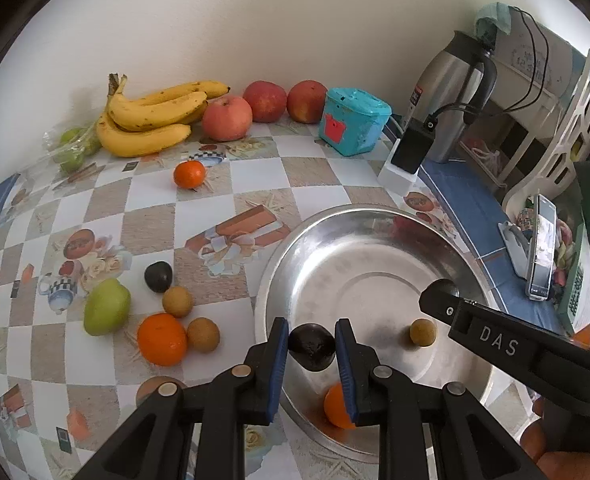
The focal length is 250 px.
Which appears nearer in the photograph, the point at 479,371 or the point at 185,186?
the point at 479,371

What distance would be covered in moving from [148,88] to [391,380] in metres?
0.518

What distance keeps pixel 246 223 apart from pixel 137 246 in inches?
4.72

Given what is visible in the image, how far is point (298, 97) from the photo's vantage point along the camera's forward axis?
1.174 ft

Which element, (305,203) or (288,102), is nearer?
(305,203)

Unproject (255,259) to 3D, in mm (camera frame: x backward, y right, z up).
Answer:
(-225, -37, -18)

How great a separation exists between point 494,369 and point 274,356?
219 millimetres

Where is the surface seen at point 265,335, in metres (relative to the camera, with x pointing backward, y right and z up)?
(-0.154, -0.020, -0.063)

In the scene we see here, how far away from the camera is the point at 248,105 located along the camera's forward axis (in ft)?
1.016

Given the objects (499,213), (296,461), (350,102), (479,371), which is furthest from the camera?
(499,213)

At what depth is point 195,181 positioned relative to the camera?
25.0 cm

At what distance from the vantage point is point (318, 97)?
35.6 cm

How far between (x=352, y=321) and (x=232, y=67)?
447 millimetres

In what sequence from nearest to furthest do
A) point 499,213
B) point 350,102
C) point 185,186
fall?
1. point 185,186
2. point 350,102
3. point 499,213

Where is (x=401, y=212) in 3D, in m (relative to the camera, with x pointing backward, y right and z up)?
(-0.244, 0.113, 0.031)

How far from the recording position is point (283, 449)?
0.432ft

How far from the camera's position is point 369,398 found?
0.207ft

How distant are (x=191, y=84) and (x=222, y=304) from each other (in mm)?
336

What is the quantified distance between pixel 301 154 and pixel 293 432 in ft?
1.064

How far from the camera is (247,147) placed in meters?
0.326

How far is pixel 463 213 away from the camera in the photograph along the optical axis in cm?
32.3

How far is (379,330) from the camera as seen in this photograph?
20.0 cm

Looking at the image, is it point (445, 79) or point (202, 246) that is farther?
point (445, 79)
